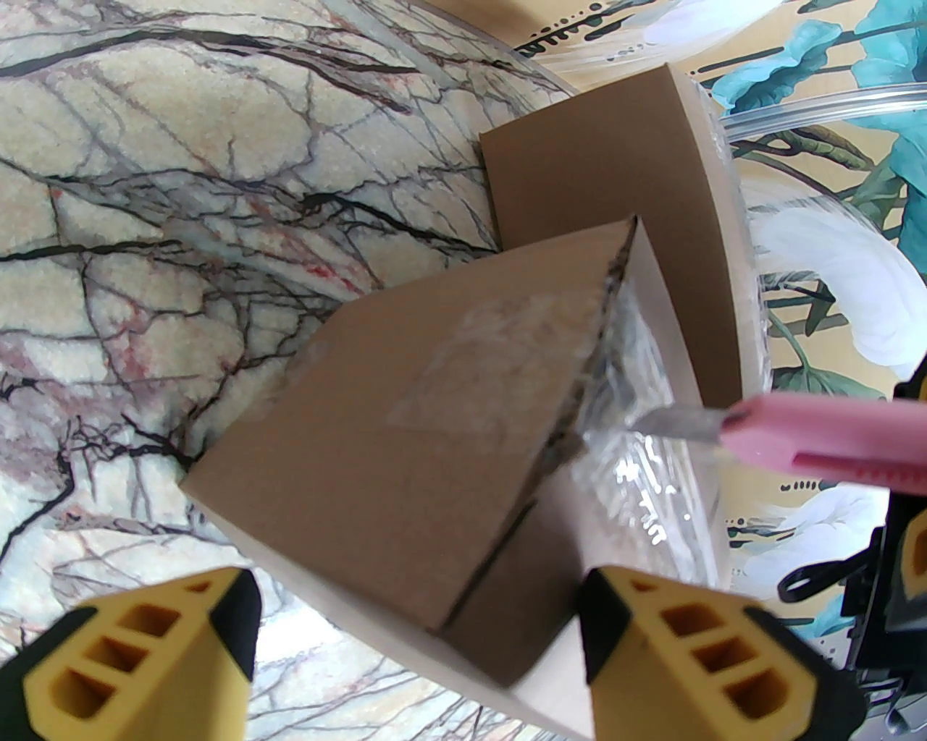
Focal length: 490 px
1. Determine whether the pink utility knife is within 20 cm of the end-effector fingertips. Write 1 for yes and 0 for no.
1
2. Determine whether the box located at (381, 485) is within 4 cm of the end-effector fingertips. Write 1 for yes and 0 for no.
1
